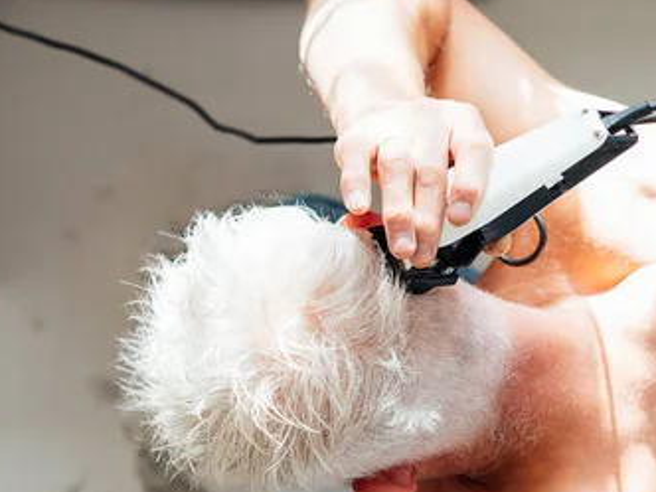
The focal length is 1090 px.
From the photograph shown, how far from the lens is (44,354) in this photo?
1.30 metres

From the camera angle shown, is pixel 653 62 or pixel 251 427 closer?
pixel 251 427

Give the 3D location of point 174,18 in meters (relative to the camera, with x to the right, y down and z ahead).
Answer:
(-0.20, -0.29, 1.43)

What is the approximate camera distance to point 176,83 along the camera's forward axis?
1404 mm

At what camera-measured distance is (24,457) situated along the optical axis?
1.27 m

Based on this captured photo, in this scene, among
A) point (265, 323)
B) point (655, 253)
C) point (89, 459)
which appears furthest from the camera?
point (89, 459)

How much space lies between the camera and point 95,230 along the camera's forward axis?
1352mm

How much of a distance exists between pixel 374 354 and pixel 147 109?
88 cm

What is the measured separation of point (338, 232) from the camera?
584mm

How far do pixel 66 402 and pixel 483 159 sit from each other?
0.86 metres

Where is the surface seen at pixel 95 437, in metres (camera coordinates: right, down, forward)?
(-0.27, 0.23, 1.27)

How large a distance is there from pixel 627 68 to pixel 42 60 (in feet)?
2.44

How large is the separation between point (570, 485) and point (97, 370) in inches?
28.2

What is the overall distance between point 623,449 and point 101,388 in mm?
726

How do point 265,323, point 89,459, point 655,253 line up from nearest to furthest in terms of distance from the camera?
point 265,323 → point 655,253 → point 89,459

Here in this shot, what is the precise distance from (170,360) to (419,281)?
141 mm

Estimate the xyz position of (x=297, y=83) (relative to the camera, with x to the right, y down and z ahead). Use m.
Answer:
(-0.04, -0.20, 1.39)

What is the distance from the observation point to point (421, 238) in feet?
1.75

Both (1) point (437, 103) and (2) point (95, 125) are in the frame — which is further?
(2) point (95, 125)

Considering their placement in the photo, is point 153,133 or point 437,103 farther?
point 153,133

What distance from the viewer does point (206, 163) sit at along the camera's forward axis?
137 cm

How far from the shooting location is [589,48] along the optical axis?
1.40 meters

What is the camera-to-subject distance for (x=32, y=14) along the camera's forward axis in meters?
1.43
